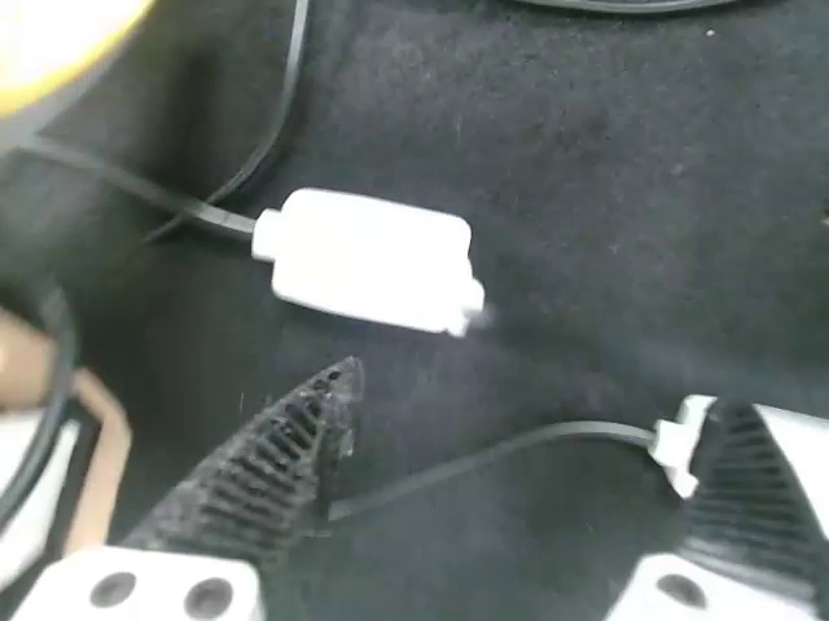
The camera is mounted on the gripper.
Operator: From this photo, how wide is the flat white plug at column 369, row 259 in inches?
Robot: 1.3 in or so.
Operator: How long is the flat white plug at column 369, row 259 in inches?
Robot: I'd put the flat white plug at column 369, row 259 at 2.5 in.
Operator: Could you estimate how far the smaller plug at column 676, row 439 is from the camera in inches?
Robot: The smaller plug at column 676, row 439 sits about 6.6 in away.
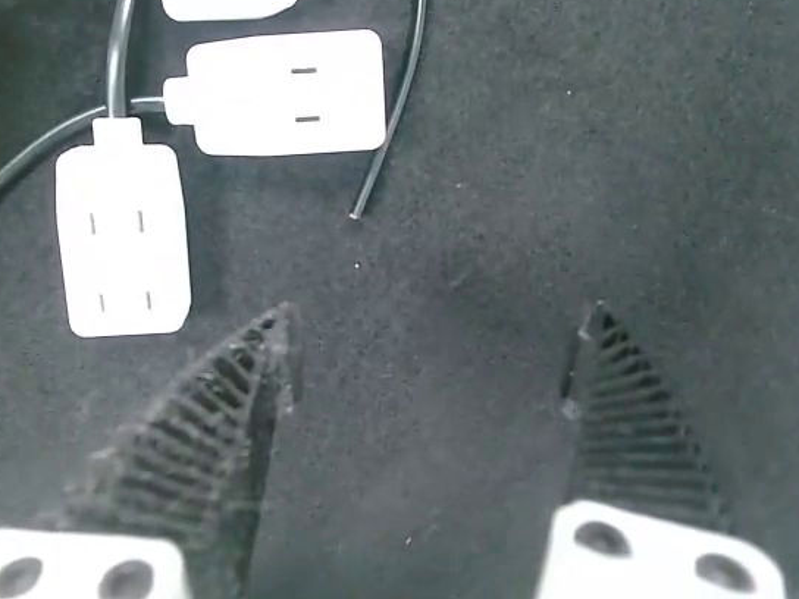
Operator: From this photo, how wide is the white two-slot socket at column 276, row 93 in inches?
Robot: 1.2 in or so.
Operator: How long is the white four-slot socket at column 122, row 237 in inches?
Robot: I'd put the white four-slot socket at column 122, row 237 at 2.2 in.
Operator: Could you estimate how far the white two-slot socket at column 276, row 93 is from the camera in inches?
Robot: The white two-slot socket at column 276, row 93 sits about 6.6 in away.
